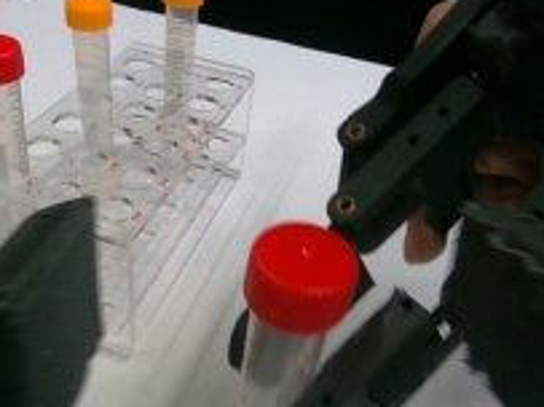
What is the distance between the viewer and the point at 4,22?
0.505m

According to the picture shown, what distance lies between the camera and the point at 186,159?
0.866 feet

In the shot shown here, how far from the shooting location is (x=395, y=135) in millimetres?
153

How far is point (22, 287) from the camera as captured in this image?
72mm

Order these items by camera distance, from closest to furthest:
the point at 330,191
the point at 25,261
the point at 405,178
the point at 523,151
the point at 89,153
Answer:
the point at 25,261, the point at 405,178, the point at 523,151, the point at 89,153, the point at 330,191

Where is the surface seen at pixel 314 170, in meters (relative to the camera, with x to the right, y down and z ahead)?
(0.027, -0.022, 0.391)

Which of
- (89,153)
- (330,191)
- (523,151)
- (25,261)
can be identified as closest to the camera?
(25,261)

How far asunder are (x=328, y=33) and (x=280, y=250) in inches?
34.04

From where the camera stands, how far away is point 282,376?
0.406ft

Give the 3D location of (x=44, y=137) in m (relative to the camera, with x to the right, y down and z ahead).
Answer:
(-0.104, -0.030, 0.259)

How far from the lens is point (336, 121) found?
1.458 feet

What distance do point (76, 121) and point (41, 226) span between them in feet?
0.690

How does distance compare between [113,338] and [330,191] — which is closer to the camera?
[113,338]

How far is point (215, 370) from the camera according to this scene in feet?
0.846

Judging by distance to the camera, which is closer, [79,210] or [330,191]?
[79,210]

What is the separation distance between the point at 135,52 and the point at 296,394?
25.6 cm

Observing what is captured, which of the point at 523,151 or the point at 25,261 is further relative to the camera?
the point at 523,151

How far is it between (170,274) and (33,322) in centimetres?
22.9

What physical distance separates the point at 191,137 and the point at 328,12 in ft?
2.278

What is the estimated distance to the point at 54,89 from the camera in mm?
428

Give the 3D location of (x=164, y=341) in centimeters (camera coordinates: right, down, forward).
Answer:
(-5.0, 6.4, 26.5)

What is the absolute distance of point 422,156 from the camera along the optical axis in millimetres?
148

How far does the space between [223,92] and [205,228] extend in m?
0.077
